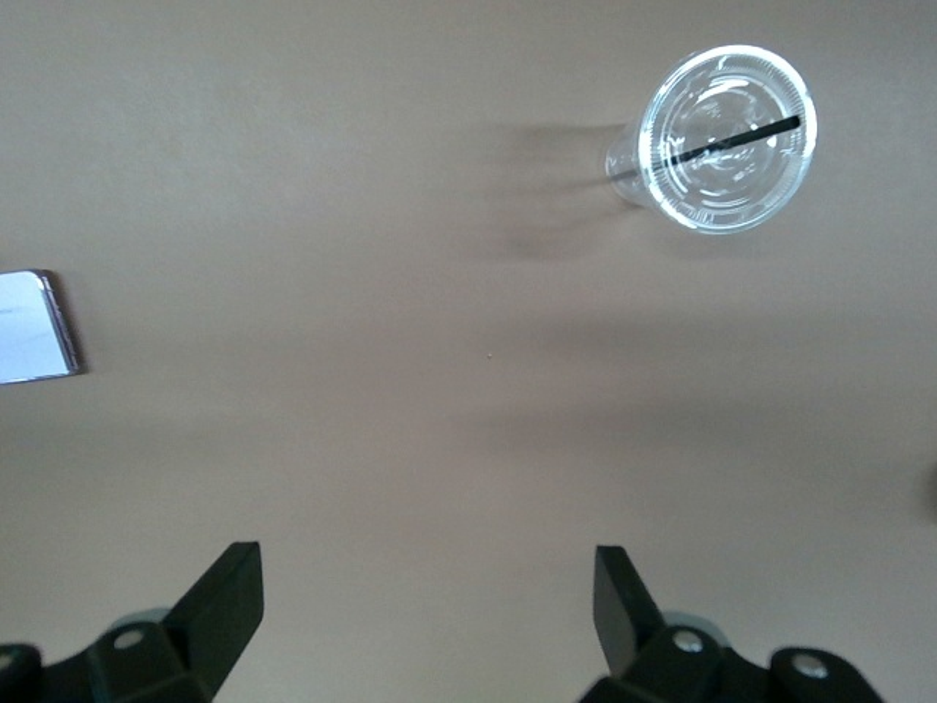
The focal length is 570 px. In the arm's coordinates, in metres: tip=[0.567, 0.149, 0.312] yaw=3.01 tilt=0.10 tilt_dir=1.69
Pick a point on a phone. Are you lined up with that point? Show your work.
Phone: pixel (37, 344)
Where the gripper would land: (445, 345)
Offset right in the image ≈ -0.324 m
Offset up in the image ≈ 0.011 m
Image right, in the arm's axes = (cos(yaw), sin(yaw)) = (cos(3.01), sin(3.01)) = (-0.991, 0.131)
Image up, in the arm's axes = (-sin(yaw), cos(yaw)) = (-0.131, -0.991)
Move = offset right × image right + offset up × image up = -0.324 × (-0.991, 0.131) + 0.011 × (-0.131, -0.991) = (0.320, -0.053) m
Goal = tip + move = (0.567, 0.149) + (0.320, -0.053) = (0.887, 0.096) m
Distance to move = √(0.320² + (-0.053)²) = 0.324 m
Lined up (within 0.02 m)? 0.324 ≥ 0.02, so no
